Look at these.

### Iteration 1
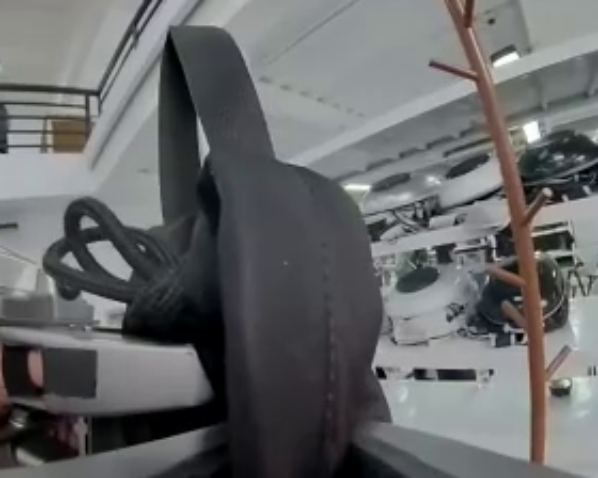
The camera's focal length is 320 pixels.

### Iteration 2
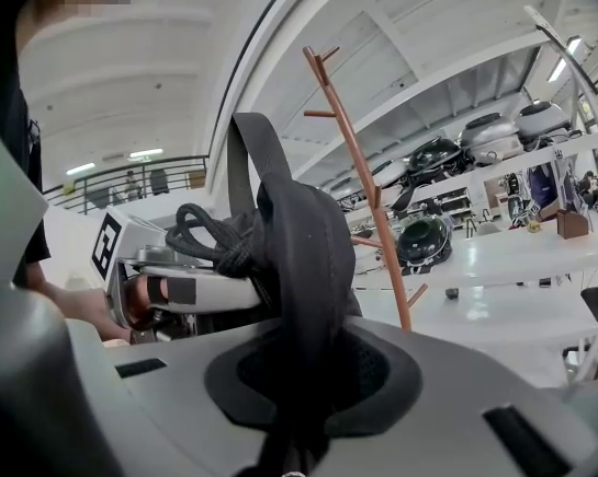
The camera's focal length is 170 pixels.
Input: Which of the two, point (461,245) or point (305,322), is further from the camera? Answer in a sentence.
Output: Of point (461,245) and point (305,322), the one sitting further away is point (461,245).
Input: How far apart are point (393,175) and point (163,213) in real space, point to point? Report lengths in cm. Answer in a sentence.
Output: The vector from point (393,175) to point (163,213) has a length of 457 centimeters.
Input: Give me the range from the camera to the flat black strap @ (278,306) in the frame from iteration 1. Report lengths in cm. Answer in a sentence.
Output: Judging by eye, the flat black strap @ (278,306) in the frame from iteration 1 is 8 centimeters from the camera.
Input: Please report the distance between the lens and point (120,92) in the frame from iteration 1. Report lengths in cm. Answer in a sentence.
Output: The distance from the camera to point (120,92) in the frame from iteration 1 is 233 centimeters.
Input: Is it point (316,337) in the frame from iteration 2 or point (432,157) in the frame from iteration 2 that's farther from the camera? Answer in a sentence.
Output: Of point (316,337) in the frame from iteration 2 and point (432,157) in the frame from iteration 2, the more remote from the camera is point (432,157) in the frame from iteration 2.
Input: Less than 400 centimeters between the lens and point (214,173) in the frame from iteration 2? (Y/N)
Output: Y.
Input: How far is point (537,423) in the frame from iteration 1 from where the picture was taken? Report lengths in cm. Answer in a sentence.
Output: Along the camera's viewing axis, point (537,423) in the frame from iteration 1 is 54 centimeters out.
